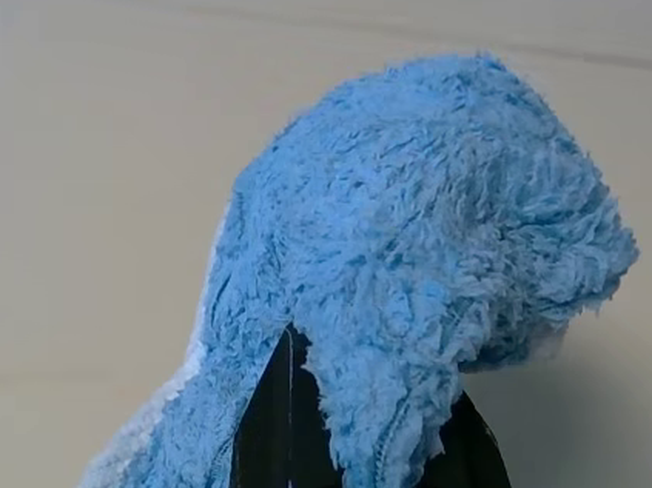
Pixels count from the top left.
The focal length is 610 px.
> Please report the distance between the lens and the spot at pixel (373,304). I need it in inches.
4 inches
> The spot at pixel (531,233) is how far from the camera?
A: 3 inches B: 4 inches
B
> In three-dimensional space, how far apart are the spot at pixel (264,471) and the spot at pixel (369,63)?
A: 16 inches B: 8 inches
A
